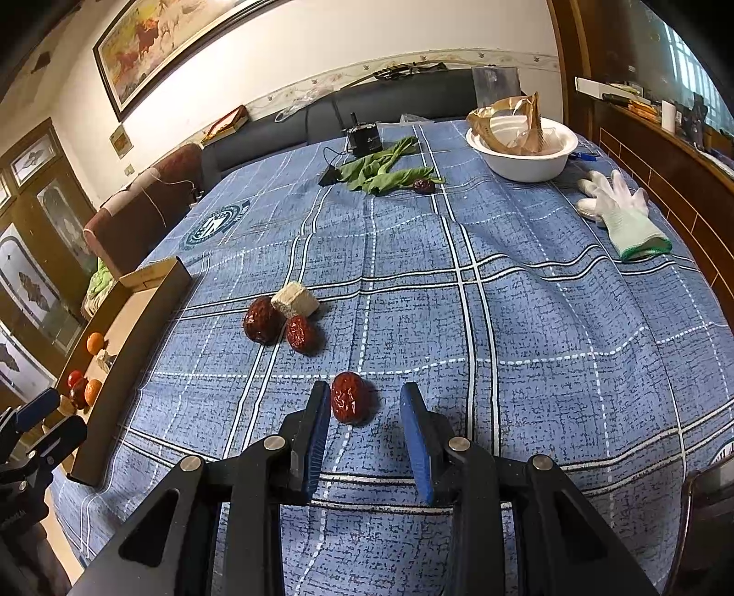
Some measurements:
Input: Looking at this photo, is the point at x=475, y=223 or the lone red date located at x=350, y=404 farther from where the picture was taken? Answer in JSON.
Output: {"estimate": "point at x=475, y=223"}
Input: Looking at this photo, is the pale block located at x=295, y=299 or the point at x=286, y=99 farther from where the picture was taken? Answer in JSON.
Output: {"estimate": "point at x=286, y=99"}
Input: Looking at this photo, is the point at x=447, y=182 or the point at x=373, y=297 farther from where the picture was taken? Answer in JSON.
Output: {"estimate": "point at x=447, y=182"}
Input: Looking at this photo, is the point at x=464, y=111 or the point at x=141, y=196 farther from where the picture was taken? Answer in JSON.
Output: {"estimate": "point at x=141, y=196"}
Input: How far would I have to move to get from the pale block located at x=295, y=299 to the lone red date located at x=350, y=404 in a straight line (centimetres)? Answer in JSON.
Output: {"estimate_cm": 9.4}
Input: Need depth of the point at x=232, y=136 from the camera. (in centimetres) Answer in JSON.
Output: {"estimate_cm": 126.4}
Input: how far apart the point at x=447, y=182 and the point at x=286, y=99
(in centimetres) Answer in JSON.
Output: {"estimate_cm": 151.0}
